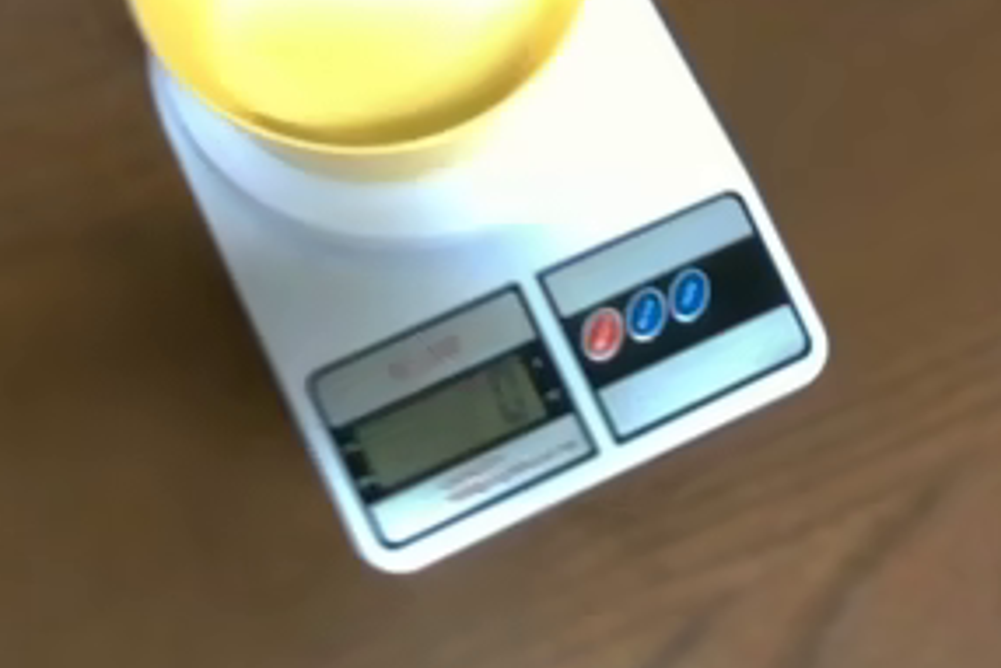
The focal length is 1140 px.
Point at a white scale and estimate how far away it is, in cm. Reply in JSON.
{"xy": [533, 309], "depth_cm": 33.1}
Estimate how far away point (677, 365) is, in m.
0.335
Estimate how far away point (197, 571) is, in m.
0.330
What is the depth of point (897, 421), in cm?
35.2
